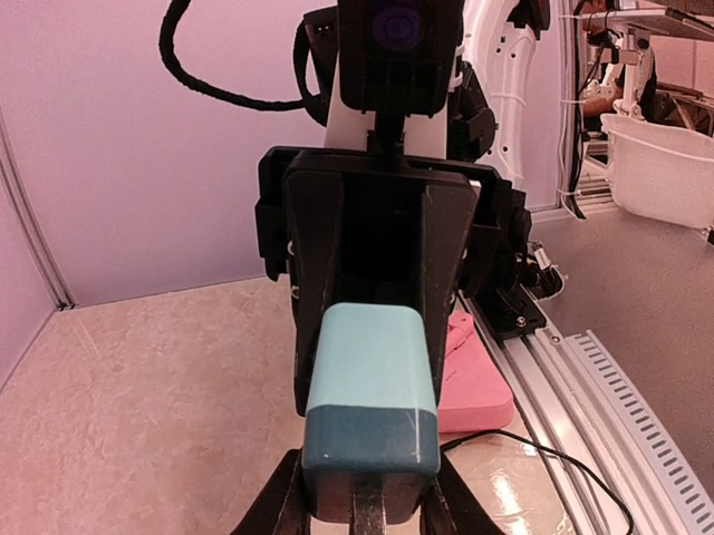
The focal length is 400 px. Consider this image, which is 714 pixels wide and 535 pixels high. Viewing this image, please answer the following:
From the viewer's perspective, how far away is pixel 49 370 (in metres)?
0.456

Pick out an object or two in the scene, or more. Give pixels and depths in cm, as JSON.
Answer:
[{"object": "teal plug", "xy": [369, 385], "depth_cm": 7.6}]

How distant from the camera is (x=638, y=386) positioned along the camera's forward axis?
1.064 feet

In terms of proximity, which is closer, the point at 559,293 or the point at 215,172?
the point at 559,293

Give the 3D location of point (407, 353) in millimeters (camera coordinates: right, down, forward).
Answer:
(11, 18, 82)

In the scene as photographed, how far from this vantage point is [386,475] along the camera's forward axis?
0.064 meters

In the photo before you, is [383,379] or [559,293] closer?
[383,379]

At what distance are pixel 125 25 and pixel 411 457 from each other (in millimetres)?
680

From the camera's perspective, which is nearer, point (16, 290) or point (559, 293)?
point (559, 293)

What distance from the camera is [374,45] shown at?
101 millimetres

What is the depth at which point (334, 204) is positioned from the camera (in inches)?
5.03

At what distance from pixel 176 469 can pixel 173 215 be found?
44.2cm

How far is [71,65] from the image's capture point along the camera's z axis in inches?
18.48

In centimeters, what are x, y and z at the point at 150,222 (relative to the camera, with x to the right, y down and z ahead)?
(-36.5, -8.1, 62.5)

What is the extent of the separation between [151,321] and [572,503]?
0.578 m

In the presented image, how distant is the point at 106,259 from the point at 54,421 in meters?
0.363

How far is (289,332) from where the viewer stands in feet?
1.590

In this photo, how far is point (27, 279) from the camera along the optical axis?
564 mm
